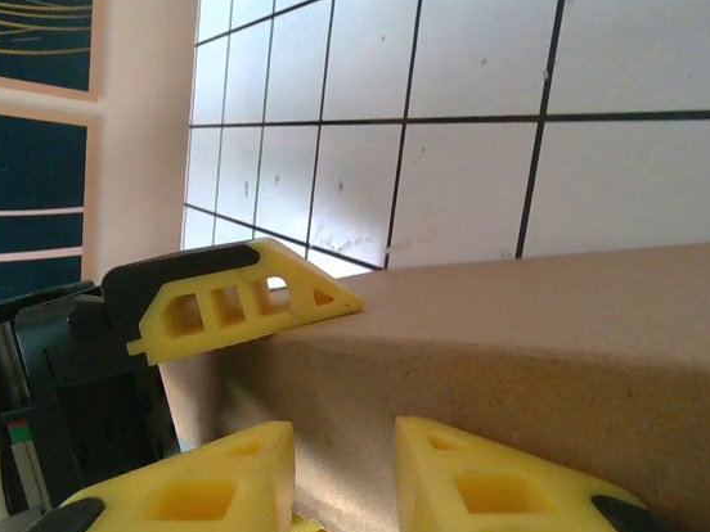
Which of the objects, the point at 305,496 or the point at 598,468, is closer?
the point at 598,468

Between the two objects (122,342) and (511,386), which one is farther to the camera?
(122,342)

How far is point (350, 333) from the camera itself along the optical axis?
4.38 inches

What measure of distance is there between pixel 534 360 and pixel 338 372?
0.047m

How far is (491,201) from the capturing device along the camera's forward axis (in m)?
0.277

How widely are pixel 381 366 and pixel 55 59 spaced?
67.2 centimetres

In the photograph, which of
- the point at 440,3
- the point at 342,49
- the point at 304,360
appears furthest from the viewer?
the point at 342,49

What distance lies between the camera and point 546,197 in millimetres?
252

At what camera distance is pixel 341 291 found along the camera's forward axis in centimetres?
14.1

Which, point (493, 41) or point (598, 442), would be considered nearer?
point (598, 442)

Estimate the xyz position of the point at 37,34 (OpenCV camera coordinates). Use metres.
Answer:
(-0.376, -0.275, 0.577)

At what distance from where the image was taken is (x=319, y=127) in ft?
1.337

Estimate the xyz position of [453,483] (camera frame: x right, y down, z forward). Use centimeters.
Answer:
(1.3, 2.9, 6.8)

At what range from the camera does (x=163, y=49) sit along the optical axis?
65.4 cm

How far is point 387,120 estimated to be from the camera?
342mm

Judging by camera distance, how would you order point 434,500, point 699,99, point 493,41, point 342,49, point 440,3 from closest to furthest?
point 434,500
point 699,99
point 493,41
point 440,3
point 342,49

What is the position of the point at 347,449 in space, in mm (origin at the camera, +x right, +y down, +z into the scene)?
(-2, 40, 110)

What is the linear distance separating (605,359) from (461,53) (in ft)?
0.864

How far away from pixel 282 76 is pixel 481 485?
0.439 m

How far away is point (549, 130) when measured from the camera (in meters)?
0.249

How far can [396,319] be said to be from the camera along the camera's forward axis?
12.1 centimetres

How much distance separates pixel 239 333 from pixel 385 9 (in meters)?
0.290
